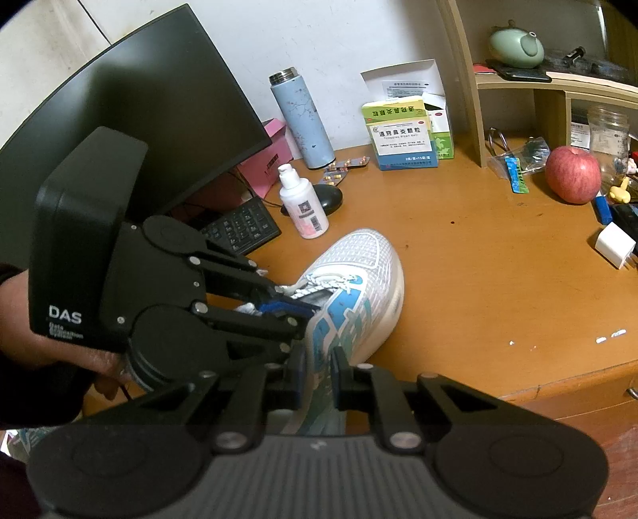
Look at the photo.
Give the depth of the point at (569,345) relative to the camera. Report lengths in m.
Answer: approx. 0.188 m
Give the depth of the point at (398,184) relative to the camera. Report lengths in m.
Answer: approx. 0.444 m
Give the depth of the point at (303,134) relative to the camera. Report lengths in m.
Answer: approx. 0.533 m
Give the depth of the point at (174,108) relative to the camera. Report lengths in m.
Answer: approx. 0.374 m
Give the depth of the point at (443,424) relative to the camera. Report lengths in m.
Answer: approx. 0.063 m
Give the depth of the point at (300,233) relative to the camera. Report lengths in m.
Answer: approx. 0.428 m
